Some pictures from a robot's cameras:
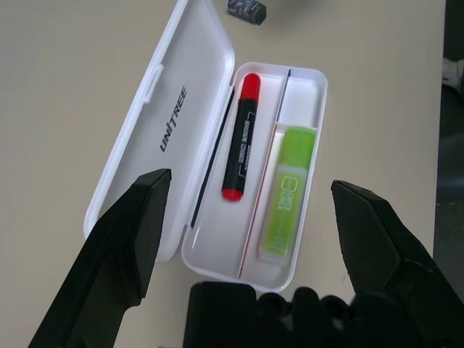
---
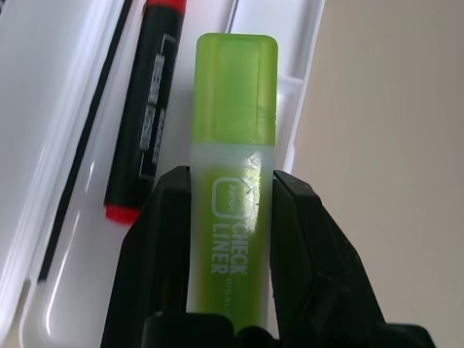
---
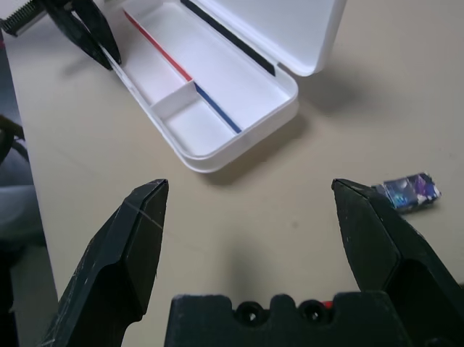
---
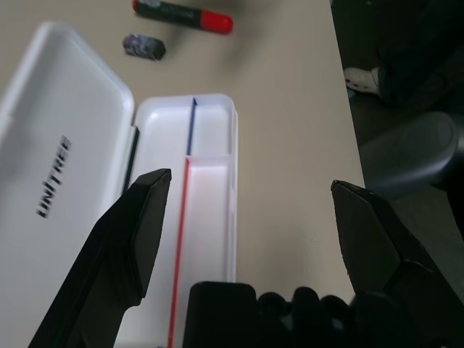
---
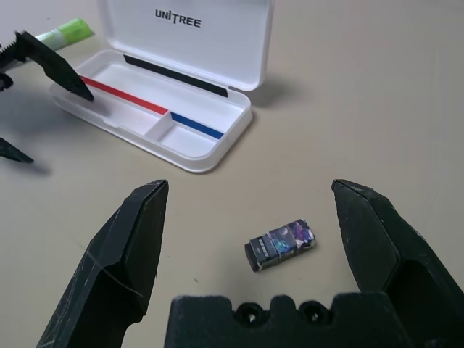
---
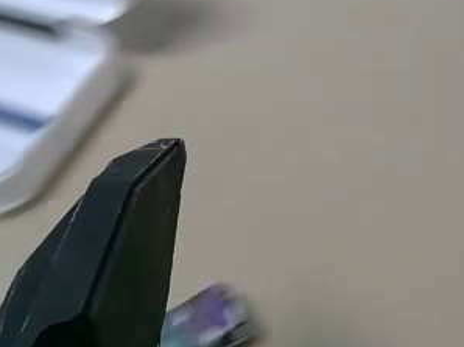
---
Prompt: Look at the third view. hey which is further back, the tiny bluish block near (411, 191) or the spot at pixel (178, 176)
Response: spot at pixel (178, 176)

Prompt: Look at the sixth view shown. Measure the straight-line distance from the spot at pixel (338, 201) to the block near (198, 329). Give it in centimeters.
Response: 6.6

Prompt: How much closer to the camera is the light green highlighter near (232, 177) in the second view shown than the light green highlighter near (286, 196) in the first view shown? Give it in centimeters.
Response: 11.6

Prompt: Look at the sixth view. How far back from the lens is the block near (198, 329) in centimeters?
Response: 17.3

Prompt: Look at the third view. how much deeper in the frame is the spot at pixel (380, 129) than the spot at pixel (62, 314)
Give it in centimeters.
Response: 10.6

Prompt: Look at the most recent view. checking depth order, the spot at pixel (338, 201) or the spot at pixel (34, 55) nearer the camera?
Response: spot at pixel (338, 201)

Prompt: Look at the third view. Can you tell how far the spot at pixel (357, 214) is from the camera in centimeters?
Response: 9.8

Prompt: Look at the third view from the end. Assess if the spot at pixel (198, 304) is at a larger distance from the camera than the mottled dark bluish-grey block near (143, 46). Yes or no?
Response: No.

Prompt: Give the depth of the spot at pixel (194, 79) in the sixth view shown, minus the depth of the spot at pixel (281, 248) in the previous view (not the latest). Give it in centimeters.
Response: 8.5

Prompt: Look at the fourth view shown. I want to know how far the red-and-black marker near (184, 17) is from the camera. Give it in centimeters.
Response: 30.3

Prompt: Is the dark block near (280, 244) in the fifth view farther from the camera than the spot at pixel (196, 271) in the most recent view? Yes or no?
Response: No.

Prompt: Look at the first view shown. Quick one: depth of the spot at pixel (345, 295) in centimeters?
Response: 20.2

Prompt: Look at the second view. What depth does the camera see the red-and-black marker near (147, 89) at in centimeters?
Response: 15.5

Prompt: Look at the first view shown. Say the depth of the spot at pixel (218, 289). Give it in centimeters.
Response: 6.3

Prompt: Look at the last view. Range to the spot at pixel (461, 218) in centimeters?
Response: 19.8

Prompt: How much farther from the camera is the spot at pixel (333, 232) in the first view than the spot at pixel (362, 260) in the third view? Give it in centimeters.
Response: 12.8

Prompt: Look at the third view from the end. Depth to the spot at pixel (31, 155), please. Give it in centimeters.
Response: 16.1

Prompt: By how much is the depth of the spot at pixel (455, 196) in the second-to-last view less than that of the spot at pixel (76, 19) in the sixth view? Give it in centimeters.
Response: 6.4

